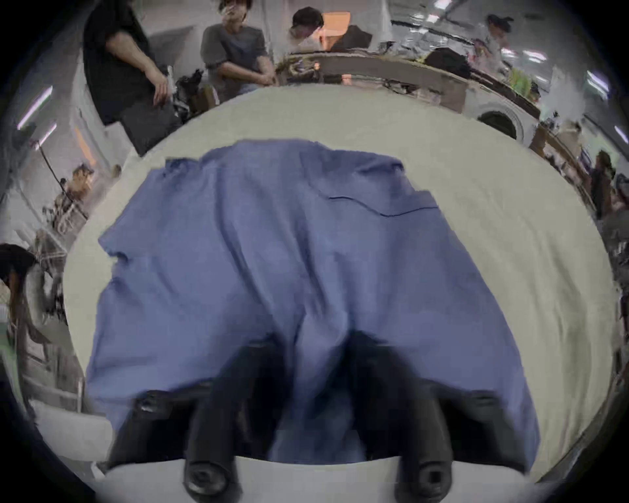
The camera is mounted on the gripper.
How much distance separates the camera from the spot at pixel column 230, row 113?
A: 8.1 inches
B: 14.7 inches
B
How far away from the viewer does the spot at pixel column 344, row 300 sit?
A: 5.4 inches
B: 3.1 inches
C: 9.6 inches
A
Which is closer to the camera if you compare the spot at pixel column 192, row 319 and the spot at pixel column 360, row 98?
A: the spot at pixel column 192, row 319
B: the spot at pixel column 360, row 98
A
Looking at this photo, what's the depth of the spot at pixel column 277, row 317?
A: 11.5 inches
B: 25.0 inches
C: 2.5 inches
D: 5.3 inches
D
